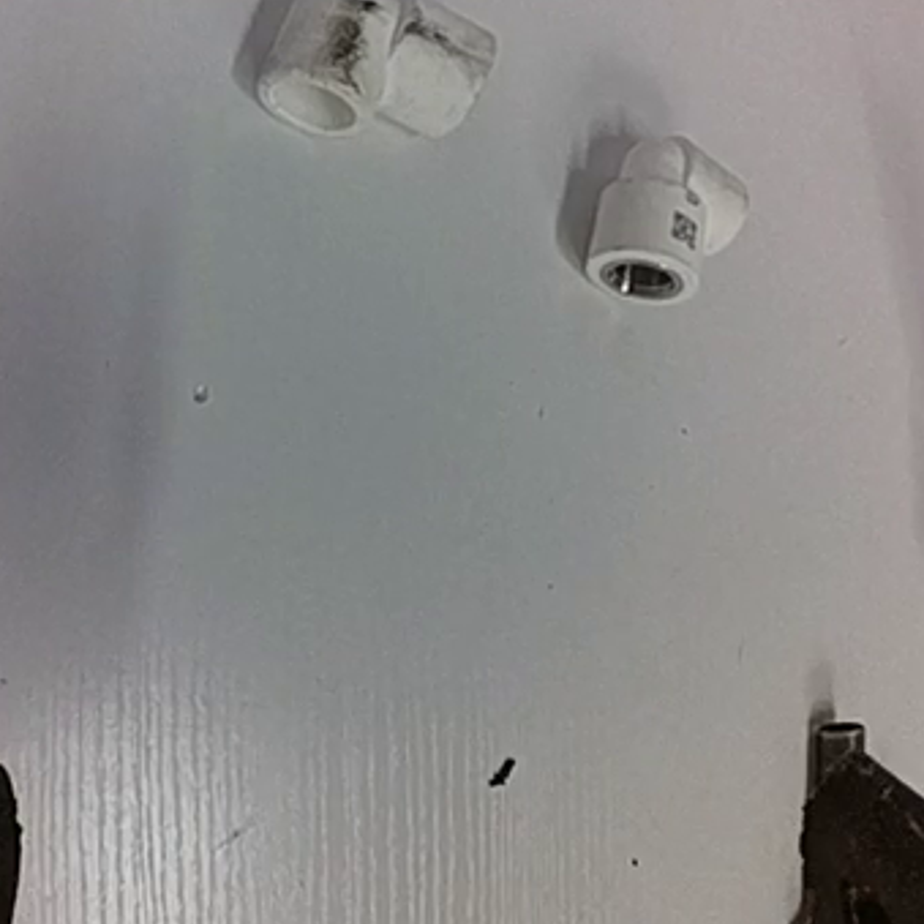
1. Shift the hand to face the white pipe fitting at pixel <355, 55>: how much over and up or down? (Unit: cm) Format: JSON Count left and down as positive.
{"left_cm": 1.8, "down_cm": -5.3}
2. How far forward, along the gripper's axis, is the white pipe fitting at pixel <355, 55> from the tips of the jaws? (Unit: cm) Format: JSON
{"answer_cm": 18.7}
